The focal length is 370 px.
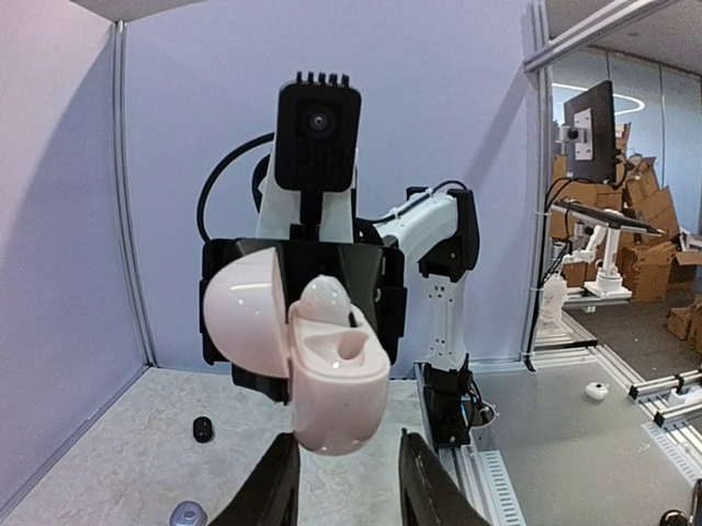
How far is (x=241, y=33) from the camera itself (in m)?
0.738

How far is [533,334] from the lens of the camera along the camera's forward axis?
0.846m

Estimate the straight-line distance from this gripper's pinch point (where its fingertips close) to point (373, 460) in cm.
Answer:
57.9

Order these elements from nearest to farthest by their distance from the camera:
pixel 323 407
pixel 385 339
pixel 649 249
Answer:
pixel 323 407 → pixel 385 339 → pixel 649 249

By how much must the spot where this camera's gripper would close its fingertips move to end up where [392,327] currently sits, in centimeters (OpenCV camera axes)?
(2.2, -1.7, 9.8)

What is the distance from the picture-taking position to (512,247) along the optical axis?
0.816m

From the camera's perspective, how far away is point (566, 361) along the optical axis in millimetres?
846

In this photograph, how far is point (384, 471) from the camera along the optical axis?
0.557m

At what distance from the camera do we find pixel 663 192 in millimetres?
3077

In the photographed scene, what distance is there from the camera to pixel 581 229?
87.9cm

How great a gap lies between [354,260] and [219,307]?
0.089 m

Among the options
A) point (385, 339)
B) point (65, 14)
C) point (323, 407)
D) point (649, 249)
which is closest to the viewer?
point (323, 407)

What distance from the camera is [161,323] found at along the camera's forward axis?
3.075 feet

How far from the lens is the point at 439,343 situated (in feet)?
1.980

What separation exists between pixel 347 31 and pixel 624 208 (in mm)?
3867

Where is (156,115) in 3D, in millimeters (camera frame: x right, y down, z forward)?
(-475, -352, 798)

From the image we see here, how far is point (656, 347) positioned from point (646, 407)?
231.6 centimetres

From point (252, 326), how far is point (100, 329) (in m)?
0.909

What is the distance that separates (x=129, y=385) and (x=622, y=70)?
4.883 metres

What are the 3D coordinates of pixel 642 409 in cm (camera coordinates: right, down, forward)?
(64.3, 33.2, 59.5)

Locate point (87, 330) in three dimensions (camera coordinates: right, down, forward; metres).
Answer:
(-0.600, 0.167, 0.706)

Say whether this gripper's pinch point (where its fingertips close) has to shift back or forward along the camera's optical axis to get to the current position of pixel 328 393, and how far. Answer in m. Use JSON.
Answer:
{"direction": "back", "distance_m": 0.024}

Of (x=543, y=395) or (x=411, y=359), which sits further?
(x=411, y=359)

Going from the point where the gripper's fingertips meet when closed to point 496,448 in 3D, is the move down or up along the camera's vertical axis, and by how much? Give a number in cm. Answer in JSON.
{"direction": "down", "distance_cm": 29.5}

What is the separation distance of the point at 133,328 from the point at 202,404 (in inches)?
13.22

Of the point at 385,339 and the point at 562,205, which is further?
the point at 562,205

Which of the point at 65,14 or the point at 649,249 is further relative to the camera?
the point at 649,249
